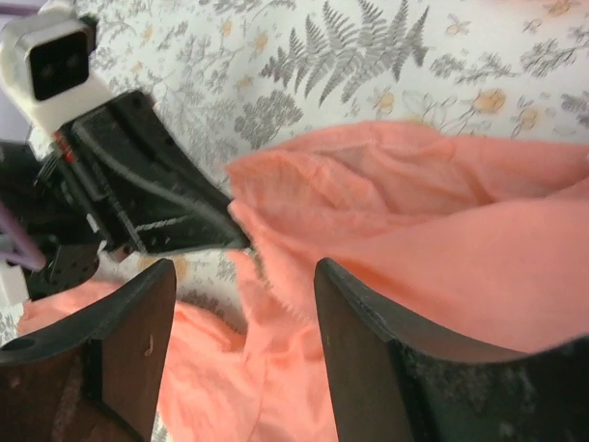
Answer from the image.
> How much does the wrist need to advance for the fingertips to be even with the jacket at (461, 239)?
Approx. 2.3 in.
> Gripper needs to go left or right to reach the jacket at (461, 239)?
Right.
